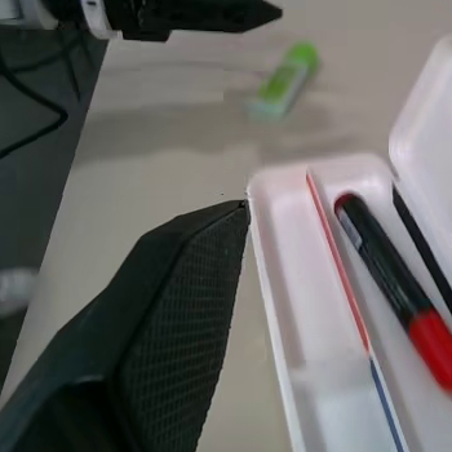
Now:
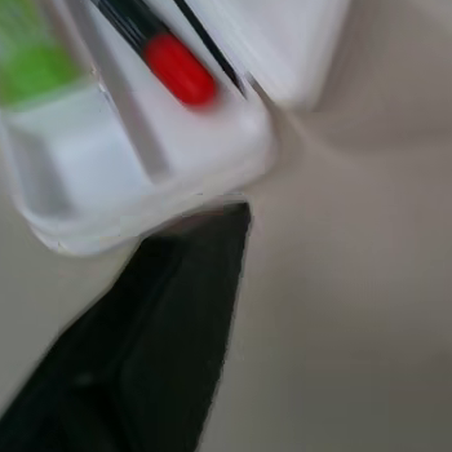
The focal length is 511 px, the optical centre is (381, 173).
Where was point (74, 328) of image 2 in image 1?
on the gripper
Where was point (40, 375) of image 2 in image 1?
on the gripper
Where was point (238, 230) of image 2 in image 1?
on the gripper
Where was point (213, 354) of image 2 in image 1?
on the gripper
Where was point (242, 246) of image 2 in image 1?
on the gripper
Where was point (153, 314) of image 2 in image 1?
on the gripper
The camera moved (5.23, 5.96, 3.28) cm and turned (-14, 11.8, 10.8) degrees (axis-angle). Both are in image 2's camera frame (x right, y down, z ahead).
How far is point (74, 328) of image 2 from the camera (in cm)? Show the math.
Same point in image 1: it moves with the camera, so can't triangulate
Depth ≈ 5.9 cm
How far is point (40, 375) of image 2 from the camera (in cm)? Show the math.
Same point in image 1: it moves with the camera, so can't triangulate
Depth ≈ 5.8 cm
